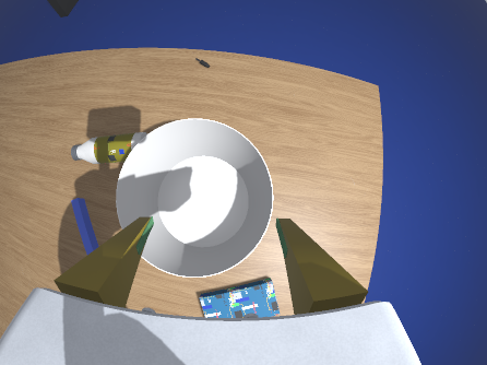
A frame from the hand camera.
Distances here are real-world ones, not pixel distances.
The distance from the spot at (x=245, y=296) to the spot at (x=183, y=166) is 24 cm.
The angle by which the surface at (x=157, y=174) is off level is 79°.
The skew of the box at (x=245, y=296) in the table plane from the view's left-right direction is 15°.
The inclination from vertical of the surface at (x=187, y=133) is 10°.
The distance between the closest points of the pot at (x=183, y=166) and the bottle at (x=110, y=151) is 3 cm.
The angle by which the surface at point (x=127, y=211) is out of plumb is 9°.
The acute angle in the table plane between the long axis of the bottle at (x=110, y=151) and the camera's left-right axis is 3°.
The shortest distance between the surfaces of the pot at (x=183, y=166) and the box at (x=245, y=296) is 7 cm.
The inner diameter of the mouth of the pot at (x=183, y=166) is 20 cm.
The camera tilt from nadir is 8°.
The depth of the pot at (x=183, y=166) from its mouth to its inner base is 11 cm.
